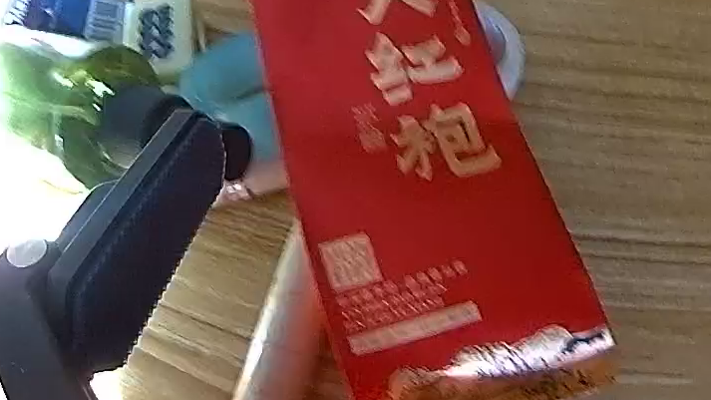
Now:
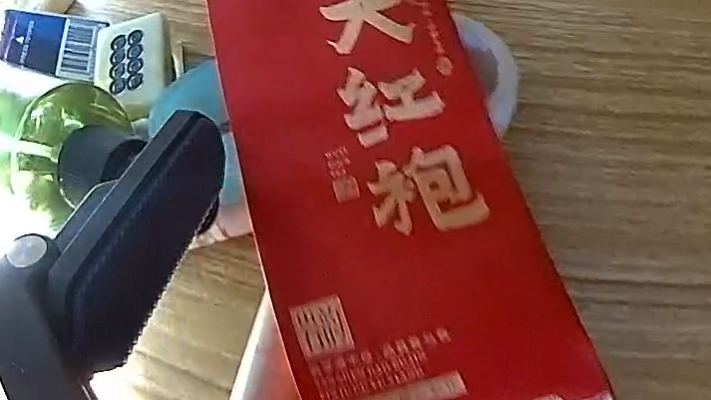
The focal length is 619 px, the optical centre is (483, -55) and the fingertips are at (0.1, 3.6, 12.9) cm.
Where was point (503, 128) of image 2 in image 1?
[511, 93]
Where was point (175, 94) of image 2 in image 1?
[201, 65]
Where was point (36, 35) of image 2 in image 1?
[64, 7]
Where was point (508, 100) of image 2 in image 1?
[514, 70]
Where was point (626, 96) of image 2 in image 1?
[615, 77]
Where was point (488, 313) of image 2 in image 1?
[500, 251]
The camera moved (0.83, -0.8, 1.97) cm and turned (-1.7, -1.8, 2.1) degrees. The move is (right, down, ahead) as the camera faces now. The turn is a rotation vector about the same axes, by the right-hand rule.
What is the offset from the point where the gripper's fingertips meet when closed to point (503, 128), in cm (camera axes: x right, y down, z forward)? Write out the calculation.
Match in image 1: (511, 93)
Lens distortion: small
Corrected for the turn = (511, 93) rotated by (1.7, 1.8, -2.1) degrees = (535, 73)
Parallax in y = 73 − 128 = -55 px
Pixels from centre = 73 − (-55) = 128 px
Depth = (focal length × move down − pixels from centre × move ahead) ÷ parallax = (619 × (-0.8) − 128 × 1.97) ÷ (-55) = (-495.2 − 252.16) ÷ (-55) = -747.36 ÷ (-55) = 13.6 cm
Right of the camera = (x − centre x) × depth ÷ focal length = (503 − 483) × 13.6 ÷ 619 = 0.4 cm
Down from the camera = (y − centre y) × depth ÷ focal length = (128 − (-55)) × 13.6 ÷ 619 = 4.0 cm
From the fingertips = (right, down, depth) − fingertips = (0.4, 4.0, 13.6) − (0.1, 3.6, 12.9) = (0.3, 0.4, 0.7) cm
Is that point where the fingertips would close? maybe
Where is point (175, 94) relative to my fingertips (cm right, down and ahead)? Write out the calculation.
Match in image 1: (201, 65)
Lens distortion: too large to triangulate
Estimated depth ≈ 14.5 cm
Right of the camera ≈ -8.1 cm
Down from the camera ≈ 3.9 cm
From the fingertips = (right, down, depth) − fingertips = (-8.1, 3.9, 14.5) − (0.1, 3.6, 12.9) = (-8.2, 0.3, 1.6) cm
Is that point where the fingertips would close? no
